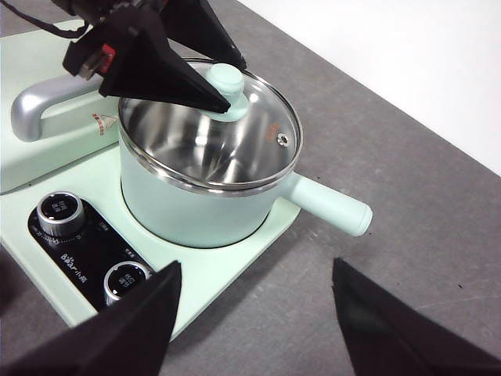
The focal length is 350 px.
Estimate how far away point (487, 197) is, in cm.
58.9
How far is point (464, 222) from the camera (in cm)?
53.4
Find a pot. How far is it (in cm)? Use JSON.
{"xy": [190, 192], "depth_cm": 25.7}
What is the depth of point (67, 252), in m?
0.285
